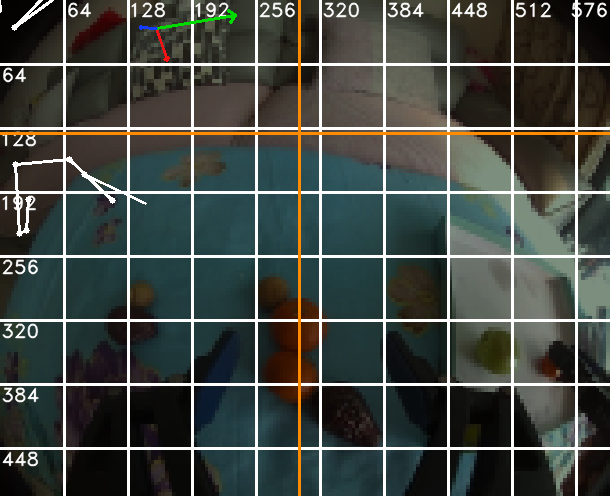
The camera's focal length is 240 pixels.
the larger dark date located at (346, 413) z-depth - 117 millimetres
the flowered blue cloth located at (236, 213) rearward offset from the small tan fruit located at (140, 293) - 73 millimetres
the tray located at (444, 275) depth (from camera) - 192 millimetres
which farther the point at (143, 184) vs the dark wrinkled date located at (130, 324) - the point at (143, 184)
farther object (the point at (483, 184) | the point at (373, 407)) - the point at (483, 184)
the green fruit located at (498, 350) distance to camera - 137 millimetres
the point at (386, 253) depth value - 221 millimetres
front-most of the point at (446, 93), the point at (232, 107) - the point at (232, 107)
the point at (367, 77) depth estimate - 478 millimetres
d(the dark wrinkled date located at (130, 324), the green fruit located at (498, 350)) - 287 millimetres
